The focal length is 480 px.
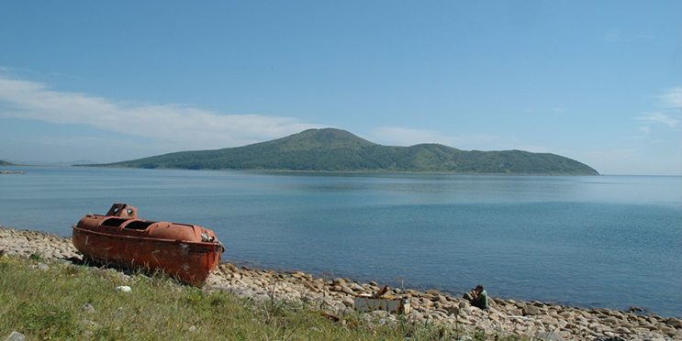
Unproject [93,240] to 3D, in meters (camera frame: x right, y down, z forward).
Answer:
(-8.81, 2.50, 17.11)

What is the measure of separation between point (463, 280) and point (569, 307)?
15.8ft

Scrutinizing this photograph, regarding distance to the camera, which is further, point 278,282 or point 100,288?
point 278,282

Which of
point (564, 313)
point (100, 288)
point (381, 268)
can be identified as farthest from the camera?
point (381, 268)

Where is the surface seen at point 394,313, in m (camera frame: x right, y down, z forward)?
(1.35, 3.63, 12.24)

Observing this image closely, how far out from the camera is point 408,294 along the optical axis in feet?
57.1

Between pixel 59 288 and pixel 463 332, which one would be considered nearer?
pixel 59 288

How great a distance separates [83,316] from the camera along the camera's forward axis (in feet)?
21.7

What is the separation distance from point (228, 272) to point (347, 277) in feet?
17.5

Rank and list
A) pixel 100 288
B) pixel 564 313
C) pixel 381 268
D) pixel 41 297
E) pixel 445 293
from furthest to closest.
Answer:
pixel 381 268, pixel 445 293, pixel 564 313, pixel 100 288, pixel 41 297

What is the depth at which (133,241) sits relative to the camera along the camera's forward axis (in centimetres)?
1606

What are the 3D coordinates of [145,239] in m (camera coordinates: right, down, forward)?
(-6.45, 2.28, 15.87)

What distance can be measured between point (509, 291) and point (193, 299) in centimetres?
1466

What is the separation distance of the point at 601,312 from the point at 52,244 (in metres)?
24.1

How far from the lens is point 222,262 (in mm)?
22703

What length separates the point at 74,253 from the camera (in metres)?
20.5

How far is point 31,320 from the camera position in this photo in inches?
232

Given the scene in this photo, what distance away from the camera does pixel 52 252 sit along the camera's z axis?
20.0 meters

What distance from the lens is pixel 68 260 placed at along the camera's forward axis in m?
18.4

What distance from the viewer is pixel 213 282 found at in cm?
1678

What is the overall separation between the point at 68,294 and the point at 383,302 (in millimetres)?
7496

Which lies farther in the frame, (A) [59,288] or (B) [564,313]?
(B) [564,313]

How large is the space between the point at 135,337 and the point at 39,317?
121cm
